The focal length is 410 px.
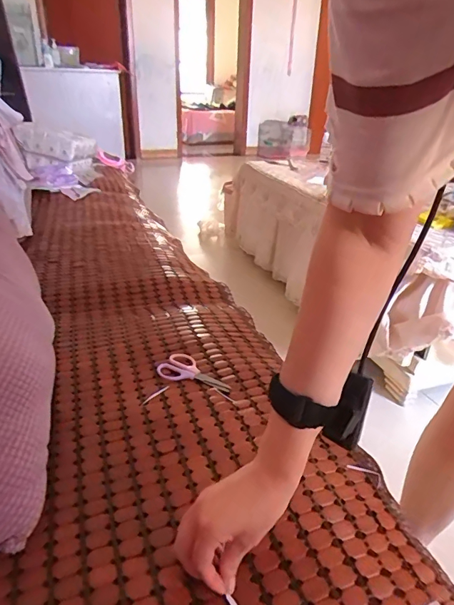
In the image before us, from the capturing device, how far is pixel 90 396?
1.879 ft

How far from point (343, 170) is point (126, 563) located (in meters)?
0.382

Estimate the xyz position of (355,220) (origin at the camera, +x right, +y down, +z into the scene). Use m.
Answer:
(0.094, -0.060, 0.301)

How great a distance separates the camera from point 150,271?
3.129ft

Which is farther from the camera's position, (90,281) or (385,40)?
(90,281)

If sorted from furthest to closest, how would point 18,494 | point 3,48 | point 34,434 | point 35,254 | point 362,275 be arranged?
1. point 3,48
2. point 35,254
3. point 34,434
4. point 18,494
5. point 362,275

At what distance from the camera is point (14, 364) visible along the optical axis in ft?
1.428

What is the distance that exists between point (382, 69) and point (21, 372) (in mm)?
422

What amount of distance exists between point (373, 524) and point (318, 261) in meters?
0.290

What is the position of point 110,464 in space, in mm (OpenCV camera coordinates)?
(-134, 187, 474)

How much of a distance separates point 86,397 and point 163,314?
10.84 inches

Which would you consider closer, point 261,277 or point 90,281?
point 90,281

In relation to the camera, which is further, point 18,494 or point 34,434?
point 34,434

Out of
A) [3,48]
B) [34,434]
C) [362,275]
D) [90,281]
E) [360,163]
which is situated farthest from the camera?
[3,48]

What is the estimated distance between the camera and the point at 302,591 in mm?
359

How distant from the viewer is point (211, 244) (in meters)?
2.378

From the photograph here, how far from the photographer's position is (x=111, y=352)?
0.667 m

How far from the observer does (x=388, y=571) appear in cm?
38.2

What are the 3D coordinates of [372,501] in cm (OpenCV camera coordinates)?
(16.0, 21.8, 45.2)

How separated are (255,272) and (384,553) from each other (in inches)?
73.09

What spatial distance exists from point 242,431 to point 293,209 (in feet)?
3.812

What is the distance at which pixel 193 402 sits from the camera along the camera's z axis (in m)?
0.563

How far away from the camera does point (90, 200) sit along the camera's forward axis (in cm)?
143.1
